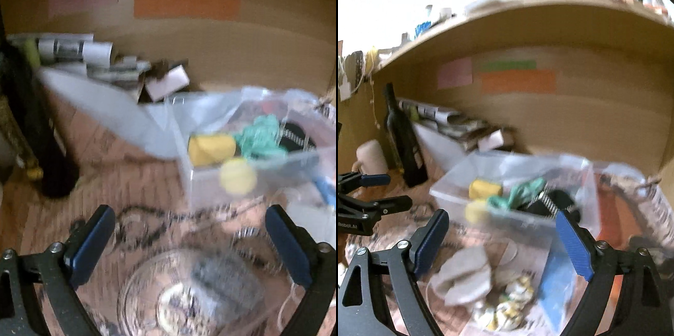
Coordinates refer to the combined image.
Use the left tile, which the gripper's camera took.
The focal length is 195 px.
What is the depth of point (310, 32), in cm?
33.6
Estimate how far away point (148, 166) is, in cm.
27.0
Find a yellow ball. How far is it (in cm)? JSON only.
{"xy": [237, 176], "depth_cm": 18.7}
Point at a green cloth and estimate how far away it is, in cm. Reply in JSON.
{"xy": [261, 138], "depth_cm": 25.1}
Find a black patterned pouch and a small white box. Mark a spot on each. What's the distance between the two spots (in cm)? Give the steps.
Black patterned pouch: pixel (298, 138), depth ≈ 26.9 cm
Small white box: pixel (166, 85), depth ≈ 31.5 cm
Offset across the image ≈ 22.8 cm
Depth offset = 31.5 − 26.9 = 4.6 cm
Distance = √(offset across the image² + depth offset²) = √(22.8² + 4.6²) = 23.3 cm
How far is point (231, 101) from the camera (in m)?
0.369
